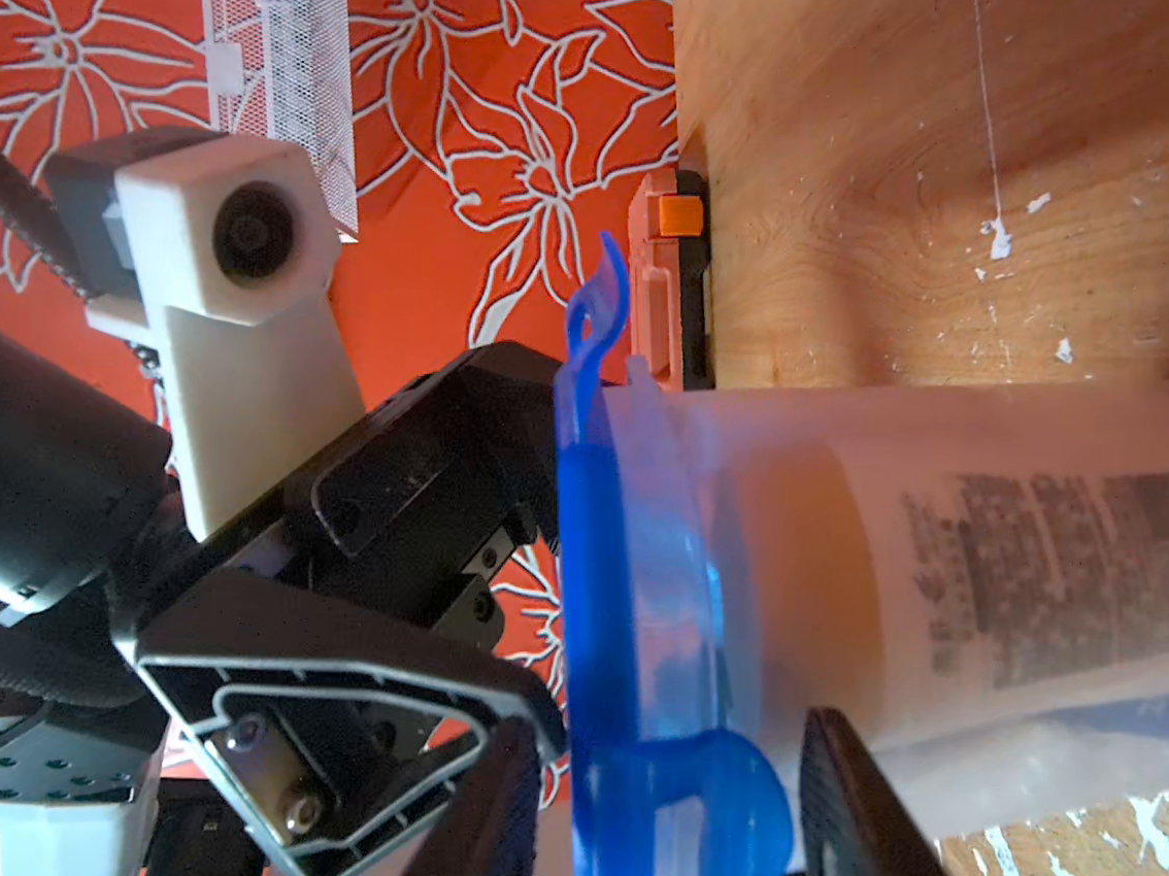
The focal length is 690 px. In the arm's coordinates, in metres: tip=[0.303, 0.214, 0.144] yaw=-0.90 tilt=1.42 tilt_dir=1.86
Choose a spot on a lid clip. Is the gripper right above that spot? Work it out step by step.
Lid clip: pixel (670, 832)
Going straight down, the gripper lands at: (1019, 716)
Error right in the image ≈ 0.006 m (measured in the arm's xy plane; from this camera angle, the point appears left of the landing spot)
Error up in the image ≈ -0.006 m
Image right, in the arm's axes = (cos(yaw), sin(yaw)) = (cos(-0.90), sin(-0.90)) = (0.622, -0.783)
Image up, in the arm's axes = (-sin(yaw), cos(yaw)) = (0.783, 0.622)
Move = error right * image right + error up * image up = 0.006 * (0.622, -0.783) + (-0.006) * (0.783, 0.622) = (-0.001, -0.008) m
New position = tip + move = (0.303, 0.214) + (-0.001, -0.008) = (0.302, 0.206) m
Length of the move = sqrt((-0.001)^2 + (-0.008)^2) = 0.008 m
Lined up (within 0.02 m)? 0.008 < 0.02, so yes
